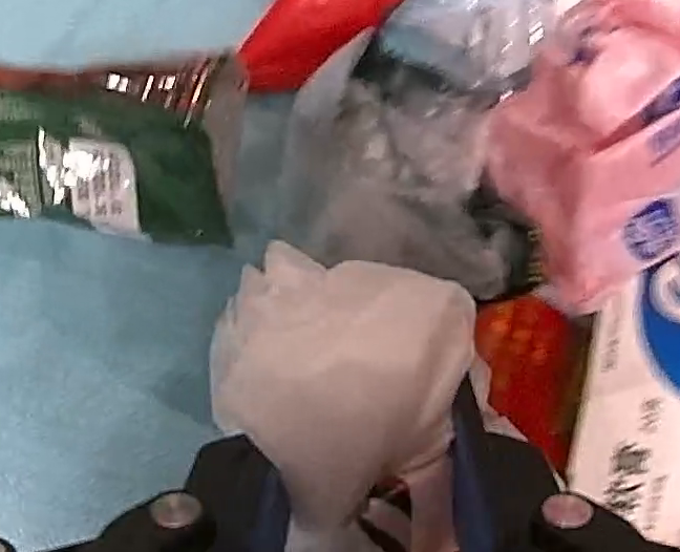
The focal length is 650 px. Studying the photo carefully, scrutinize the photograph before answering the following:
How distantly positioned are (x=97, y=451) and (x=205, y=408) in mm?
31

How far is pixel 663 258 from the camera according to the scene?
159 millimetres

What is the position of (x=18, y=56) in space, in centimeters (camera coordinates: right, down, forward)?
(-10.2, -6.7, 17.6)

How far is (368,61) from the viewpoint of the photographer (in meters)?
0.147

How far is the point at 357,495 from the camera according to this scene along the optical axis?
0.102 metres

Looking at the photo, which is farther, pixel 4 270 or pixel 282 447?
pixel 4 270

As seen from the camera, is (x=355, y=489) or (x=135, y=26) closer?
(x=355, y=489)

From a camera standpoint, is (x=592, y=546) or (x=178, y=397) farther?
(x=178, y=397)

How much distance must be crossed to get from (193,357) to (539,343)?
0.098 m

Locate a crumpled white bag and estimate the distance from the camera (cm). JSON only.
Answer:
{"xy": [342, 363], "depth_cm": 10.3}

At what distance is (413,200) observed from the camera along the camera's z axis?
138 mm

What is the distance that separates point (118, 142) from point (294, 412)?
0.071 metres

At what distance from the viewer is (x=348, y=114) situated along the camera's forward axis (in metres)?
0.143

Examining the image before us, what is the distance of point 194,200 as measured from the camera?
141mm

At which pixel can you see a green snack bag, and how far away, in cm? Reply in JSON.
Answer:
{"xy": [26, 142], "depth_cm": 13.1}

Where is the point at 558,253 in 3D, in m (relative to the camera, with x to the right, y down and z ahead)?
(0.053, -0.005, 0.149)

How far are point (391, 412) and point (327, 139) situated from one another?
0.226 feet

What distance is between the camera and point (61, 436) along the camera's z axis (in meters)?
0.147

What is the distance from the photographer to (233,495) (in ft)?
0.281

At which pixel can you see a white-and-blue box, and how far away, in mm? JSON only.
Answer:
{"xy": [665, 383], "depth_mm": 152}
